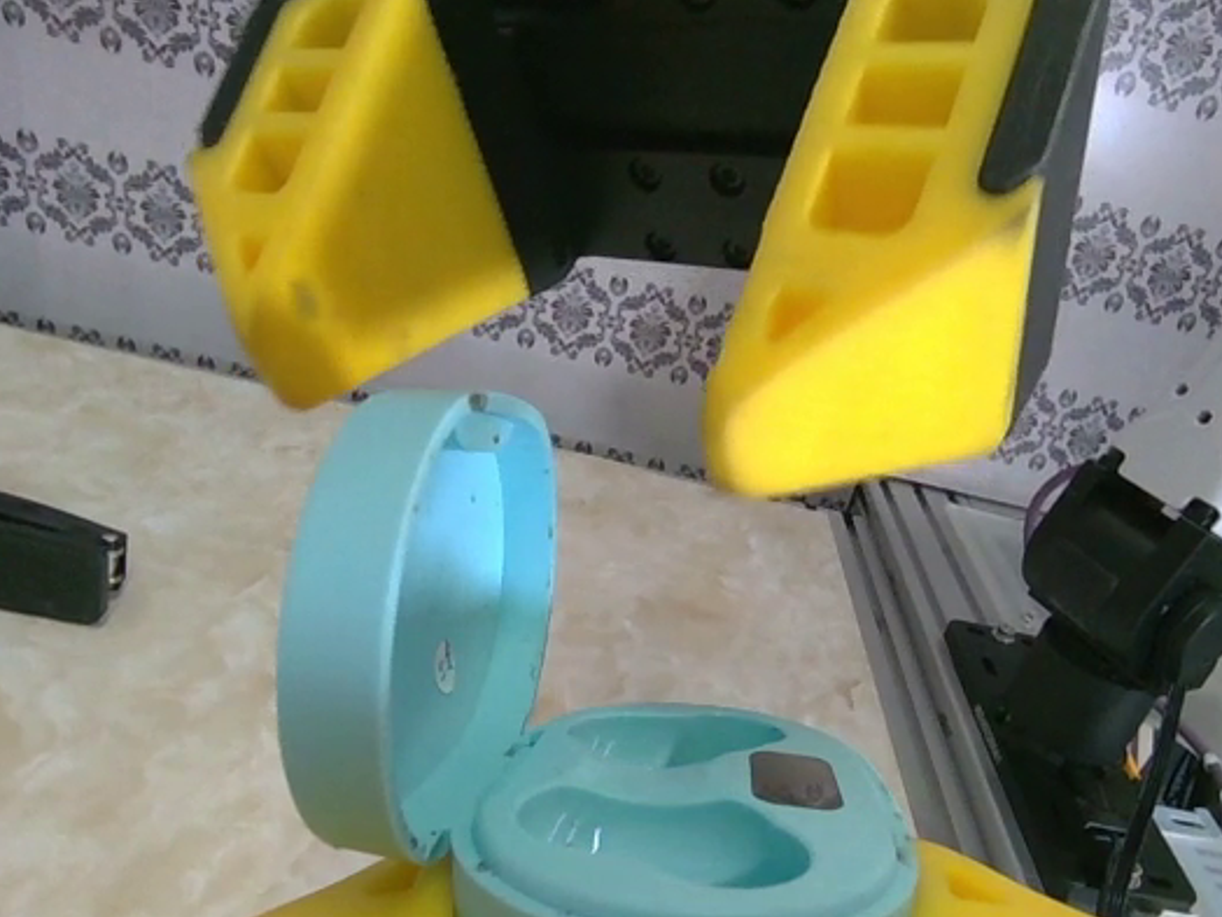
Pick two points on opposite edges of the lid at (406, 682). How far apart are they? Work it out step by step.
Real size: about 3.6 cm
Edges: (385, 854), (443, 393)
Size in pixels = sqrt((443 - 385)^2 + (854 - 393)^2) = 465 px
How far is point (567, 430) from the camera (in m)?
0.725
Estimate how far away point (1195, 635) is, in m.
0.376
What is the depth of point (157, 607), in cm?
40.7
